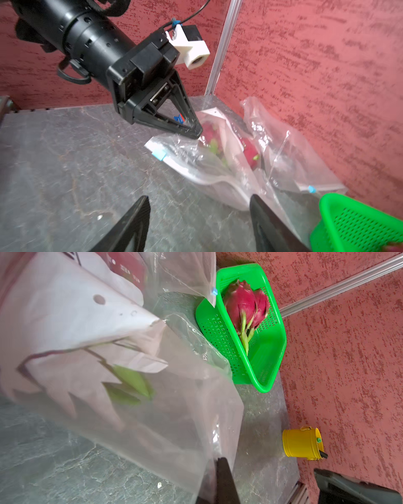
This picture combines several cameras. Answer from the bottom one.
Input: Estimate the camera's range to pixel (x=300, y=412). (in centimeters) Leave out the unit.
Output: 74.8
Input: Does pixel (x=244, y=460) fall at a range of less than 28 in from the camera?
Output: yes
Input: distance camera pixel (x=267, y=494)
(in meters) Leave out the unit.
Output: 0.485
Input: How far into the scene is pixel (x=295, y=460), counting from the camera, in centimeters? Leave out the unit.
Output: 69.3
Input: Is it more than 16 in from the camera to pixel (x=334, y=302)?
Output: yes
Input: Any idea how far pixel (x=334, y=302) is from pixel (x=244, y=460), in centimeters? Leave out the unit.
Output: 71.6
